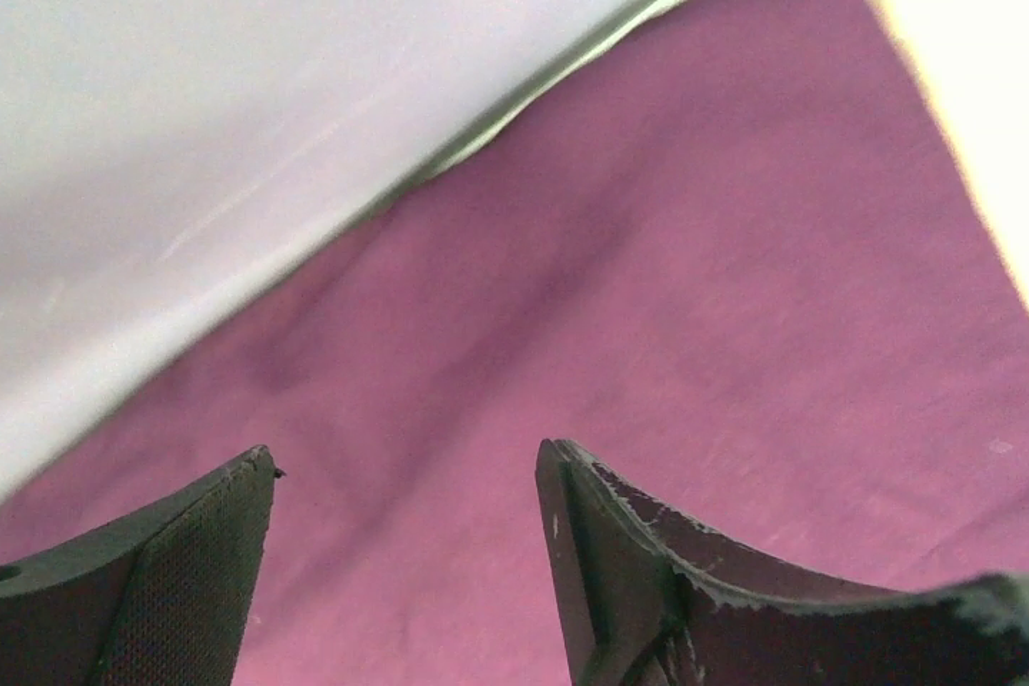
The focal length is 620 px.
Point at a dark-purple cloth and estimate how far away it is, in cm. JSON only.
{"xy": [693, 286], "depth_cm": 24.8}
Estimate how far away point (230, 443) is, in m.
0.245
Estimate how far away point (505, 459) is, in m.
0.254
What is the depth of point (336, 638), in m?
0.262
